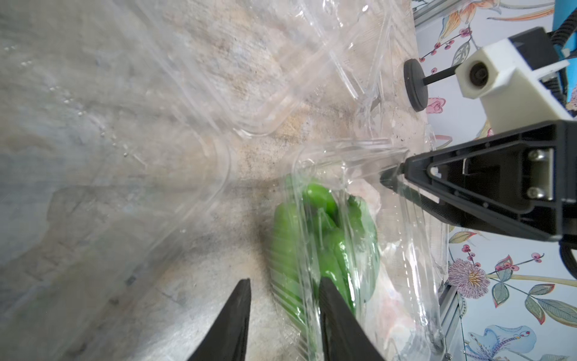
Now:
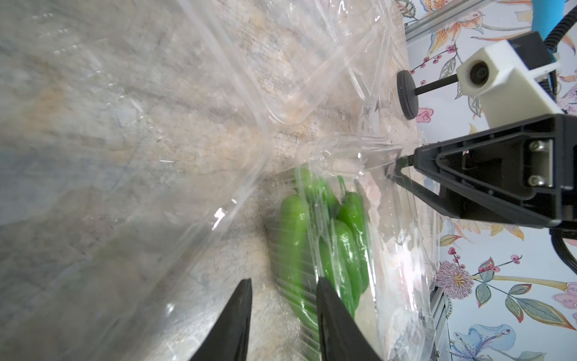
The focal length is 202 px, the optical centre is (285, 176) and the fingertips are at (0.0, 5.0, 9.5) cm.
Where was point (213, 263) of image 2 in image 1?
[190, 279]
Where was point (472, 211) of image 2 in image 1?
[472, 220]
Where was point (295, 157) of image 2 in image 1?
[284, 162]
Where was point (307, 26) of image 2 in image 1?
[296, 20]
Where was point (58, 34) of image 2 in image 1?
[6, 52]
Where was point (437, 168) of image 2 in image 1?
[429, 179]
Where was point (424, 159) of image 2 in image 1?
[415, 170]
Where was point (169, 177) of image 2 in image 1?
[138, 193]
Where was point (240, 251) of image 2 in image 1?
[221, 265]
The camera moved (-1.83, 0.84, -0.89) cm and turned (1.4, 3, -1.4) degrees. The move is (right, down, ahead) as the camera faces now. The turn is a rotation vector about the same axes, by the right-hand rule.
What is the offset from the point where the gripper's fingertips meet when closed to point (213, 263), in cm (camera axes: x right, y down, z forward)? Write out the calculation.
Match in image 1: (190, 279)
Lens distortion: small
Without the rotation = (190, 279) rotated by (-1.4, -3, 1.4) degrees = (173, 286)
Parallax in x = 173 - 213 = -40 px
Pixels from centre = 173 - 285 = -112 px
Depth = (focal length * move right - pixels from centre * move ahead) / parallax = (202 * (-1.83) - (-112) * (-0.89)) / (-40) = (-369.66 - 99.68) / (-40) = -469.34 / (-40) = 11.7 cm
Right of the camera ≈ -4.2 cm
Down from the camera ≈ 4.8 cm
From the fingertips = (right, down, depth) - fingertips = (-4.2, 4.8, 11.7) - (0.0, 5.0, 9.5) = (-4.2, -0.2, 2.2) cm
If I closed now, would that point be between the fingertips? no
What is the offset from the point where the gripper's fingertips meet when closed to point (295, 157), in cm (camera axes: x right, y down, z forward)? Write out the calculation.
Match in image 1: (284, 162)
Lens distortion: small
Without the rotation = (284, 162) rotated by (-1.4, -3, 1.4) degrees = (274, 167)
Parallax in x = 274 - 295 = -21 px
Pixels from centre = 274 - 285 = -11 px
Depth = (focal length * move right - pixels from centre * move ahead) / parallax = (202 * (-1.83) - (-11) * (-0.89)) / (-21) = (-369.66 - 9.79) / (-21) = -379.45 / (-21) = 18.1 cm
Right of the camera = (x - centre x) * depth / focal length = (295 - 285) * 18.1 / 202 = 0.9 cm
Down from the camera = (y - centre y) * depth / focal length = (157 - 176) * 18.1 / 202 = -1.7 cm
From the fingertips = (right, down, depth) - fingertips = (0.9, -1.7, 18.1) - (0.0, 5.0, 9.5) = (0.9, -6.7, 8.6) cm
If I closed now, would that point be between the fingertips? no
